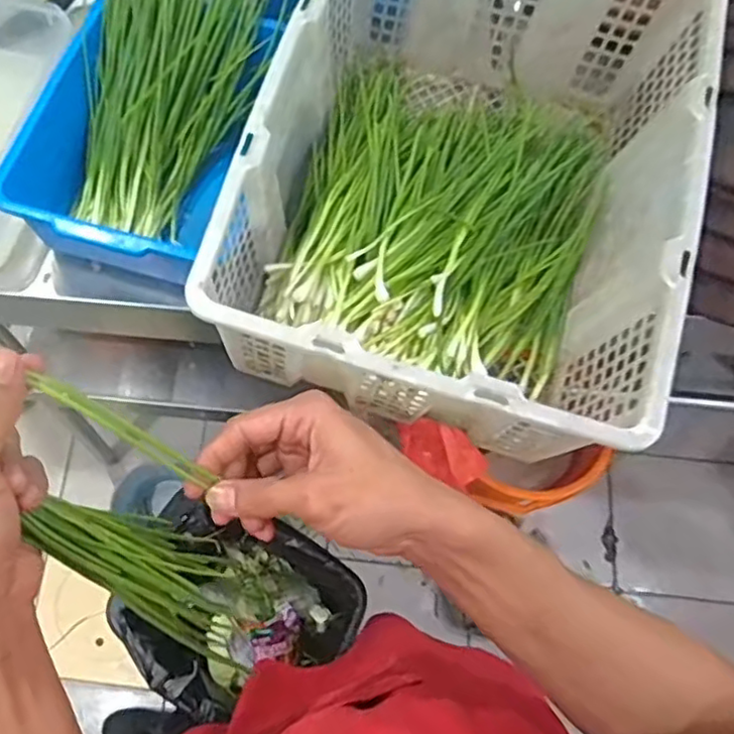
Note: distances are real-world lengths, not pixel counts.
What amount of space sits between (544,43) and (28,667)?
29.73 inches

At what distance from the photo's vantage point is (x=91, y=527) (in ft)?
1.09

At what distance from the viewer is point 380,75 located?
0.76 metres

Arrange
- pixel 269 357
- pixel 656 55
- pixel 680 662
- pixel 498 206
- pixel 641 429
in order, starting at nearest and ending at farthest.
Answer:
pixel 680 662 → pixel 641 429 → pixel 269 357 → pixel 498 206 → pixel 656 55

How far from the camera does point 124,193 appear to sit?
0.65 meters

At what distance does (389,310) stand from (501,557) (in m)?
0.31

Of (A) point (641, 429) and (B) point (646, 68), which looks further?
(B) point (646, 68)

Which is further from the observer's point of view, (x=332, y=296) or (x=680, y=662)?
(x=332, y=296)

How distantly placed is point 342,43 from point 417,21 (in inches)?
3.32

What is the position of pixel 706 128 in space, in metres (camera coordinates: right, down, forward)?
(0.262, -0.189, 0.591)

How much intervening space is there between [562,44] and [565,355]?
34.2cm

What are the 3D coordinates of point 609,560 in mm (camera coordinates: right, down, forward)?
(481, 402, 1459)

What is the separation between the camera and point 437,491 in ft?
1.15

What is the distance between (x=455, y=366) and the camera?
594 mm

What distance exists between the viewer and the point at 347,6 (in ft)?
2.36

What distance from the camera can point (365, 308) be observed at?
0.62 meters

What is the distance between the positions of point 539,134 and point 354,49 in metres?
0.23

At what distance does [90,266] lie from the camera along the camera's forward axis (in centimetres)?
64.5

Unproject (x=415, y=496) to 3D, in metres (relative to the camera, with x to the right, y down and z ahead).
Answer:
(0.021, 0.066, 0.343)

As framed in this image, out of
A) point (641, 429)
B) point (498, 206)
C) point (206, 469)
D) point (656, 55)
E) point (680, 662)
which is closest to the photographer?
point (206, 469)

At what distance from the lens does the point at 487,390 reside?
48.7cm

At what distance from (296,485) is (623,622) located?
198 millimetres

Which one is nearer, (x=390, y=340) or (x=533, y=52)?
(x=390, y=340)
